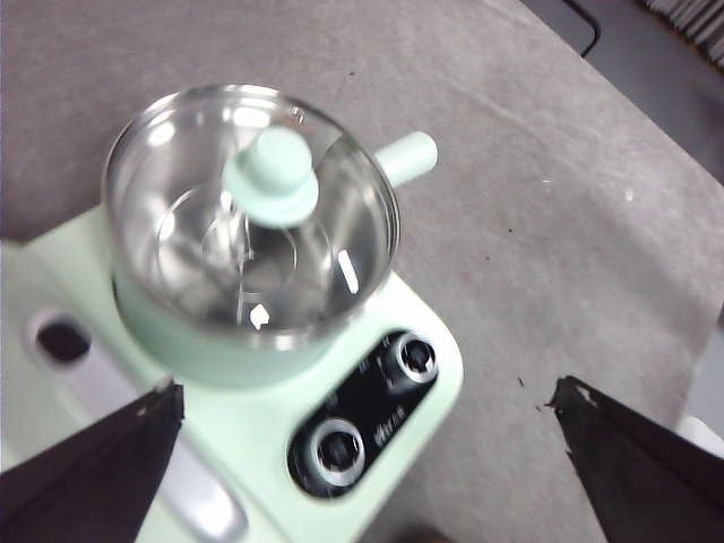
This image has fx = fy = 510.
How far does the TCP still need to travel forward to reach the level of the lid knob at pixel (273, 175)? 0.141 m
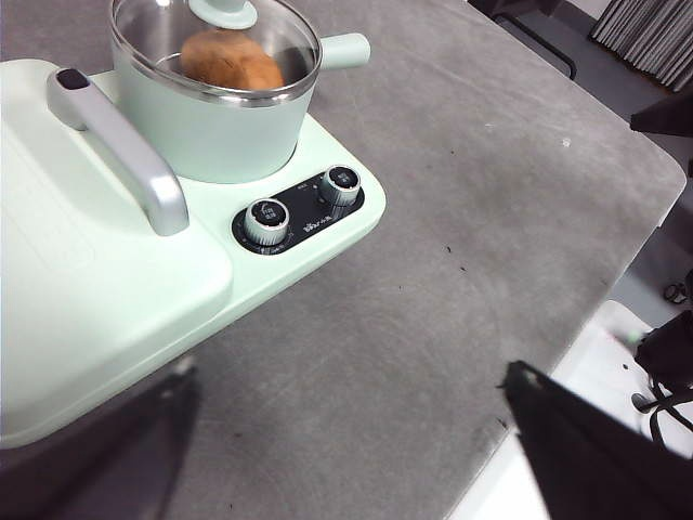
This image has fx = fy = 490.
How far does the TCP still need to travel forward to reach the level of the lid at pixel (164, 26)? 0.319 m
